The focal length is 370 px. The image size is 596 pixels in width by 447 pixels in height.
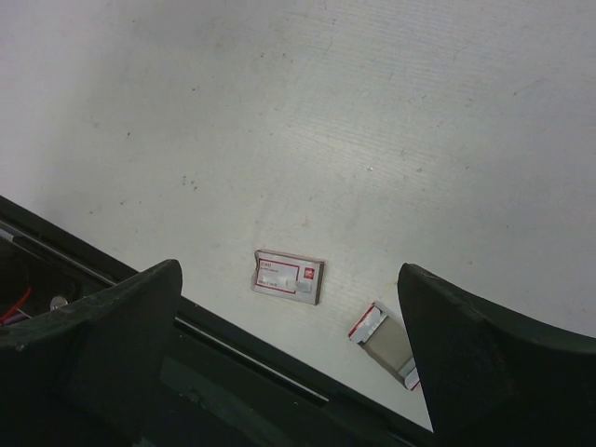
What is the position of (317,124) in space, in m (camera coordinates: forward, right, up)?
(0.349, 0.020, 0.093)

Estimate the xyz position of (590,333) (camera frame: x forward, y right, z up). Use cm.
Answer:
(27.4, 22.3, -8.4)

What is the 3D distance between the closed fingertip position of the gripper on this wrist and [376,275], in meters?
0.20

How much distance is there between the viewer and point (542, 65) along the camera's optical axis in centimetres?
28.8

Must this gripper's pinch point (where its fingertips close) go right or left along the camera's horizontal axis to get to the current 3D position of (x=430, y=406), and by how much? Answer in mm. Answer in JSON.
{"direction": "right", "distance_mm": 45}

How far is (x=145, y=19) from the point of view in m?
0.42

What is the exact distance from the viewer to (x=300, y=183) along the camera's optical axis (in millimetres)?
354

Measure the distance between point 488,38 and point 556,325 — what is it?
238mm

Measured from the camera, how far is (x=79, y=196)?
0.45 m

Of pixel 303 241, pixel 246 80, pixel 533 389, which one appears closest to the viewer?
pixel 533 389

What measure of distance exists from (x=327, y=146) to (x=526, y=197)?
0.565ft

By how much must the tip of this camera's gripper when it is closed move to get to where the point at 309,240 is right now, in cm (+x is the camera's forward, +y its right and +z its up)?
(20.0, 1.6, 0.1)

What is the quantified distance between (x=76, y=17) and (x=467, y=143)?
486 mm

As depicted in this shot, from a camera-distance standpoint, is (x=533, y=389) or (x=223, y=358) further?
(x=223, y=358)

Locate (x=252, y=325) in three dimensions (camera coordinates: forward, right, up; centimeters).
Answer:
(36.7, -4.3, -10.3)

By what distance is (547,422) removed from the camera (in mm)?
65

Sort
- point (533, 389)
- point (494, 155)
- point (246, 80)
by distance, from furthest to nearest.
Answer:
point (246, 80) > point (494, 155) > point (533, 389)

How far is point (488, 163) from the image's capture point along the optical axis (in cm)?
30.0

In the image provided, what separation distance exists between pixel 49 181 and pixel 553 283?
55.8 centimetres

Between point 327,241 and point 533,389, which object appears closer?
point 533,389

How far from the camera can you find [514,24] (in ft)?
0.97

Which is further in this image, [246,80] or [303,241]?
[246,80]

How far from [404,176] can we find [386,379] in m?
0.18

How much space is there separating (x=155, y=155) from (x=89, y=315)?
0.36 metres

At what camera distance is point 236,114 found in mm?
379

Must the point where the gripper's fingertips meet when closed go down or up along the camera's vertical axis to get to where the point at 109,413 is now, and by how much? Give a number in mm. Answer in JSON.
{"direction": "down", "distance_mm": 29}

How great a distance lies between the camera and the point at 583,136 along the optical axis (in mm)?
279
